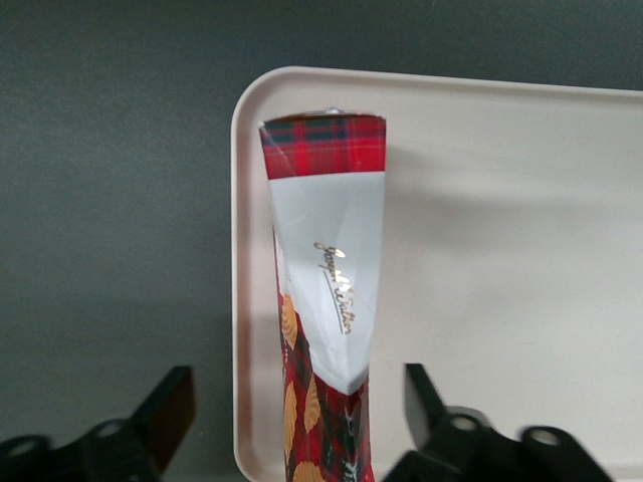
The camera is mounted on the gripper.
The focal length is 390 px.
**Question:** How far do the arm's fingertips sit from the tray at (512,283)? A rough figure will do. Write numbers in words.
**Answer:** Sixteen centimetres

